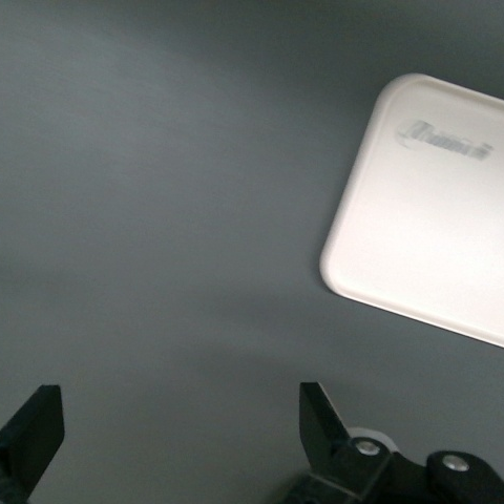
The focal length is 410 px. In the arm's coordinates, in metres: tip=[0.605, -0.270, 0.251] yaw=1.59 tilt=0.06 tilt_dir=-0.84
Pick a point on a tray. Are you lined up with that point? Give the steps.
Tray: pixel (441, 242)
Spot straight below the gripper: (209, 283)
Error right in the picture ≈ 0.237 m
Error up in the picture ≈ 0.040 m
Picture right, in the arm's axes = (cos(yaw), sin(yaw)) = (cos(1.59), sin(1.59)) = (-0.019, 1.000)
Picture up, in the arm's axes = (-sin(yaw), cos(yaw)) = (-1.000, -0.019)
Move = error right · picture right + error up · picture up = 0.237 · (-0.019, 1.000) + 0.040 · (-1.000, -0.019) = (-0.045, 0.236) m
Goal = tip + move = (0.605, -0.270) + (-0.045, 0.236) = (0.560, -0.034) m
Length of the move = √((-0.045)² + 0.236²) = 0.240 m
Lined up (within 0.02 m)? 0.240 ≥ 0.02, so no
